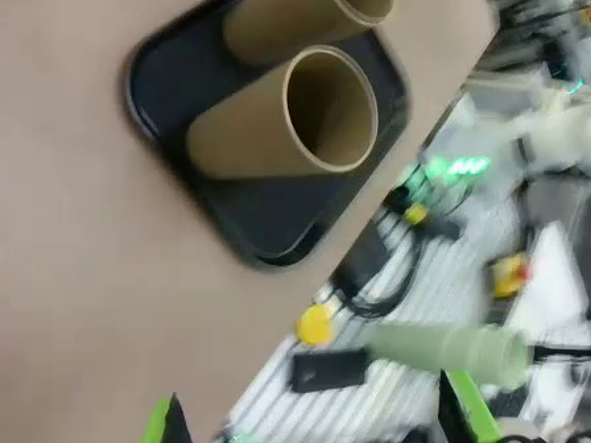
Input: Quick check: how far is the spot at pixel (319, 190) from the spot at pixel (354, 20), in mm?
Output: About 217 mm apart.
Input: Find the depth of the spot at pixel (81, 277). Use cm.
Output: 35.5 cm, roughly.
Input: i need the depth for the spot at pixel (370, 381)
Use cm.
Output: The depth is 77.1 cm.
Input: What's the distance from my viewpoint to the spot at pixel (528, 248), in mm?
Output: Around 1080 mm.
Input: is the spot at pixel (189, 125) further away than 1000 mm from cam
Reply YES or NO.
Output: NO
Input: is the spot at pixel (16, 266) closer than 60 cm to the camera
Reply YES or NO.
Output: YES
